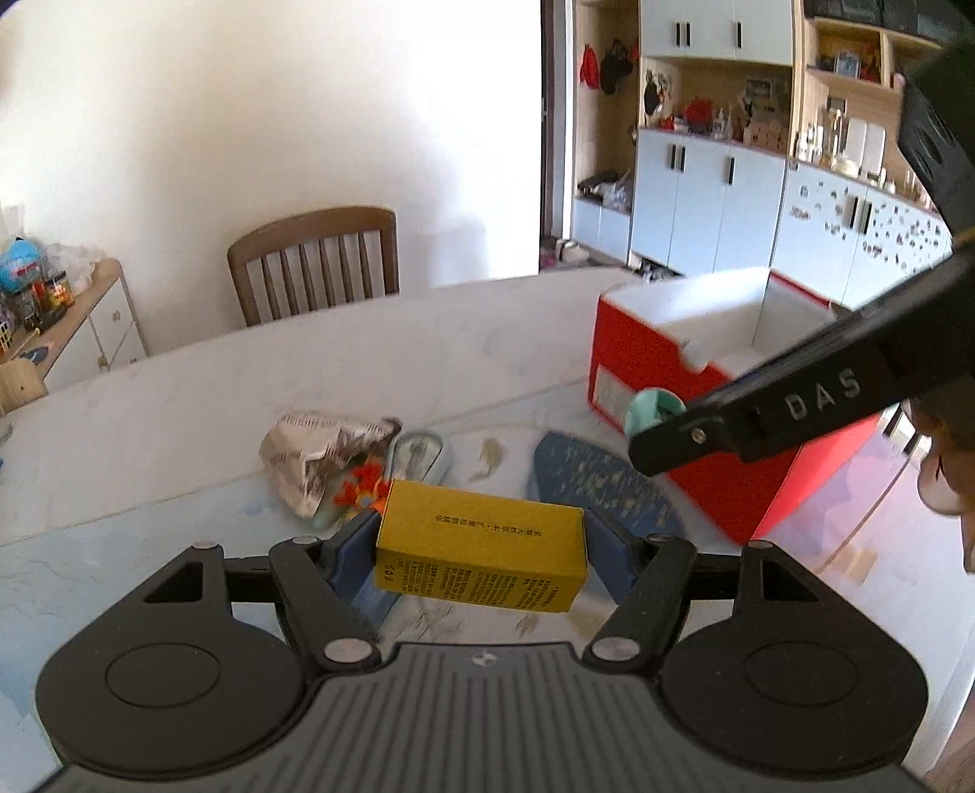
Query: how wide is the yellow box, more than 70 mm? (Y/N)
Result: N
Query: Depth estimate for the yellow box, please. In mm, please.
Result: 136
